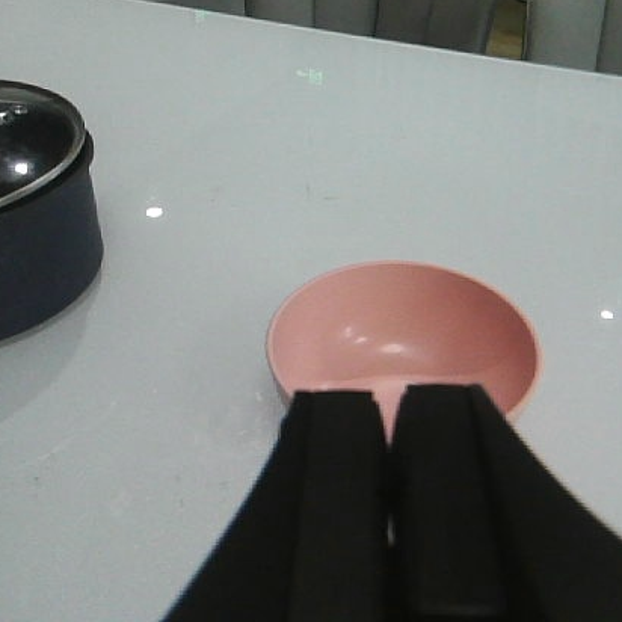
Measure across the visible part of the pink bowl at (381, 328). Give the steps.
Actual span: about 13.2 cm
Edges: (269, 357), (532, 331)
Span in the image = sqrt((532 - 269)^2 + (357 - 331)^2) = 264 px
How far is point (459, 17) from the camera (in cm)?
127.3
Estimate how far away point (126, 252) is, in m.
0.52
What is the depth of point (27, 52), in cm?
84.4
